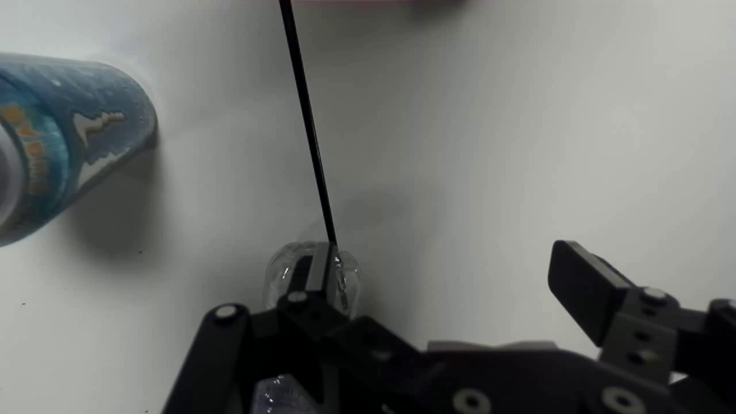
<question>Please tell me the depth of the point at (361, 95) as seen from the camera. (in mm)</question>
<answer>305</answer>
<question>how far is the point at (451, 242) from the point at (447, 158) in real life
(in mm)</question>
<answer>82</answer>
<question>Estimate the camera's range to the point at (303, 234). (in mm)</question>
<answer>327</answer>
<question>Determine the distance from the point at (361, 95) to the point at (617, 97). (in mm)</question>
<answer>252</answer>
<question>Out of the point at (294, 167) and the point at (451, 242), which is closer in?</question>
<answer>point at (294, 167)</answer>
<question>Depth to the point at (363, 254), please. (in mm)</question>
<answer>349</answer>
